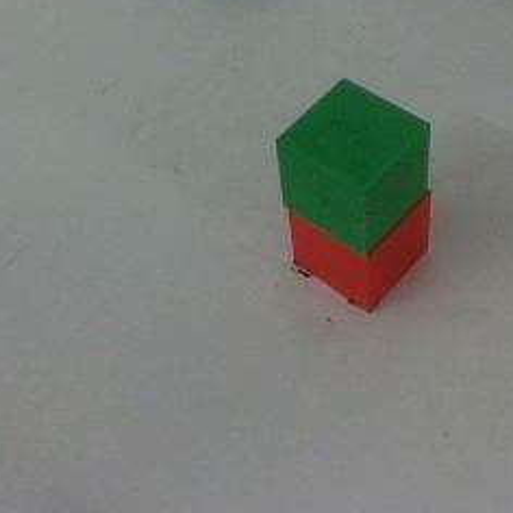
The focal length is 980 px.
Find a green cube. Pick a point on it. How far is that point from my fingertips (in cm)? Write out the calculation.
Where the fingertips would meet: at (272, 391), depth ≈ 11.9 cm
Green cube: at (353, 146), depth ≈ 43.5 cm
Ahead = object depth - fingertip depth = 43.5 - 11.9 = 31.6 cm
Right of the fingertips ≈ 5.6 cm
Down from the fingertips ≈ -2.3 cm
Straight-line distance = √(ahead² + right² + down²) = √(31.6² + 5.6² + (-2.3)²) = 32.2 cm
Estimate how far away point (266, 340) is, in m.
0.488
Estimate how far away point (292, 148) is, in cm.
44.0
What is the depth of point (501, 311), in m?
0.483
